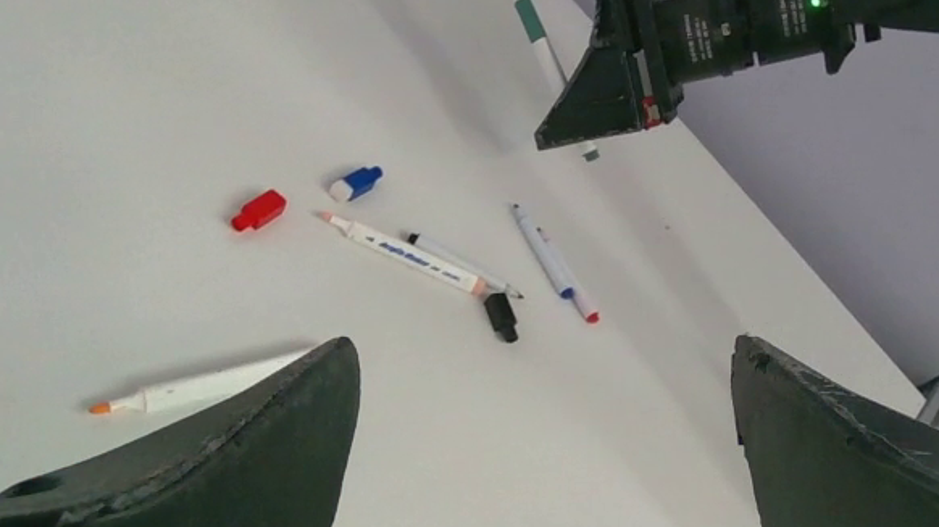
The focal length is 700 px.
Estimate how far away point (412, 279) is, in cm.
43.9
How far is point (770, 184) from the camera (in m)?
0.795
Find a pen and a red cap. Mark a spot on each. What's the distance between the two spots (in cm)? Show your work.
Pen: at (360, 234), depth ≈ 43.1 cm
Red cap: at (265, 207), depth ≈ 39.9 cm
Gap in the image plane ≈ 4.8 cm
Depth gap = 43.1 - 39.9 = 3.2 cm
Total distance = √(gap in the image plane² + depth gap²) = √(4.8² + 3.2²) = 5.8 cm
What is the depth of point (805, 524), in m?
0.107
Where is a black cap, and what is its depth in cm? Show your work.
Location: (499, 303)
Edge pixels: (493, 293), (511, 342)
Apparent span = √((511 - 493)² + (342 - 293)²) = 52 px
Actual span ≈ 3.4 cm
Depth = focal length · actual span / apparent span = 700 · 3.4 / 52 = 45.8 cm
